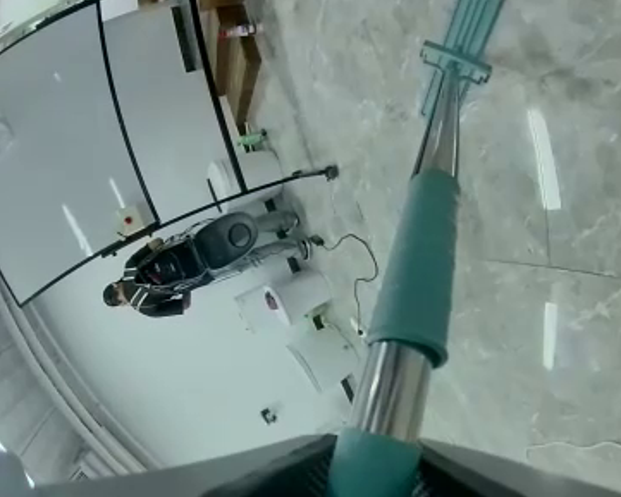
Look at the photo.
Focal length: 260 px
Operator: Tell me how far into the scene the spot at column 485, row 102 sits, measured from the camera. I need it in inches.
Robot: 18.8 in
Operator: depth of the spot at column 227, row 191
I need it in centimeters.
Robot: 185.4 cm
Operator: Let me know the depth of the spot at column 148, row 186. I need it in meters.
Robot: 2.338 m
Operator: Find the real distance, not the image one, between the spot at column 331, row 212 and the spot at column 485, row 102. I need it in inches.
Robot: 41.4 in
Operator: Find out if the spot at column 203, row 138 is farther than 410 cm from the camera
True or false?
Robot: False
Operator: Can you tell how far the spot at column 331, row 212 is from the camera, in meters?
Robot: 1.488 m
